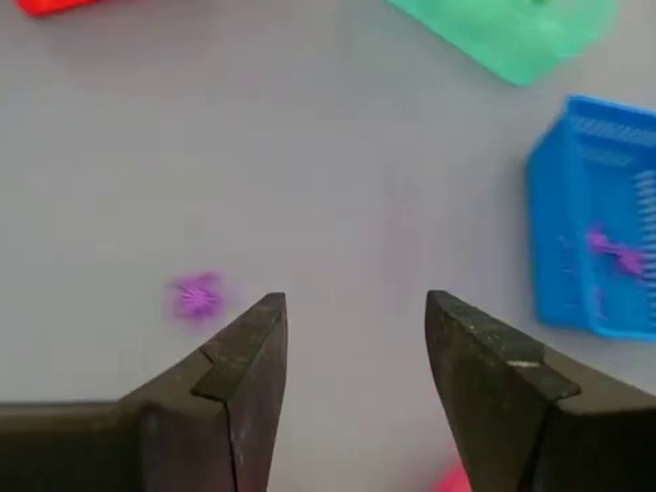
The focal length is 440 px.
Which object has the greater depth, the blue tray at (643, 234) or pixel (30, 21)?
the blue tray at (643, 234)
How far does the purple trinket at (196, 295) lie from the point of view of this shot?
approximately 247 millimetres
Tell me how far into the scene pixel (252, 134) sits, measured from the camera.
approximately 289 millimetres
Tell me how far it is between the purple trinket at (196, 295) and pixel (455, 79).
approximately 250 millimetres
Tell me: pixel (591, 397) or pixel (455, 79), which is nearer the camera?
pixel (591, 397)
Depth of pixel (455, 368) from the viewer?
approximately 89 millimetres
